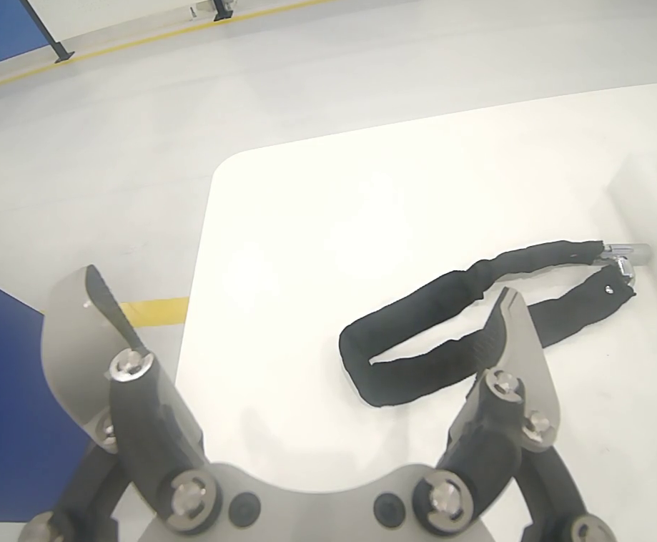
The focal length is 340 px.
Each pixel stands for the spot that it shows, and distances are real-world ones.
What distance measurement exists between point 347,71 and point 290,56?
0.431m

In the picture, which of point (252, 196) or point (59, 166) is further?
point (59, 166)

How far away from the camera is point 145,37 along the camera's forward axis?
2597 mm

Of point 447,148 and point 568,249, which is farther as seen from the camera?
point 447,148

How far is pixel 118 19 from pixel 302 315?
335.7 centimetres

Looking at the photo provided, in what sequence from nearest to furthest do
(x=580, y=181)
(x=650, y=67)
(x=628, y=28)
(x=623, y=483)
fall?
(x=623, y=483), (x=580, y=181), (x=650, y=67), (x=628, y=28)

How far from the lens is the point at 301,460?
0.264 meters

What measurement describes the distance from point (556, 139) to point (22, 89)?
3.597 metres

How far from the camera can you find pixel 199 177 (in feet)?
4.980

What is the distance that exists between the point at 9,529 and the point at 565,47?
9.772 feet

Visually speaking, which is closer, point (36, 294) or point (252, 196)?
point (252, 196)

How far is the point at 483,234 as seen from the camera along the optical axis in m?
0.362

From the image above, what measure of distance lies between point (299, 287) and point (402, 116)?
1435mm

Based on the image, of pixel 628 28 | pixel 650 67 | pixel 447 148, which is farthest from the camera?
pixel 628 28

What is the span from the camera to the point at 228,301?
0.362m

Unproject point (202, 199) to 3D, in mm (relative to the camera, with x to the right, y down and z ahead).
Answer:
(-532, -301, 1434)

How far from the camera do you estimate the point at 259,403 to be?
296 millimetres

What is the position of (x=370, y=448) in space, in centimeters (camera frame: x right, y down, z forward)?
(3.3, 13.7, 26.2)

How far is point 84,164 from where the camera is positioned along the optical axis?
173.0 cm

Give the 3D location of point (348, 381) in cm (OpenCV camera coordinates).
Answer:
(1.7, 9.6, 29.6)

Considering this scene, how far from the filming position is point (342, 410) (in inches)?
11.13

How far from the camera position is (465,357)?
27.6cm

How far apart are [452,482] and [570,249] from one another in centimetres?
32.2
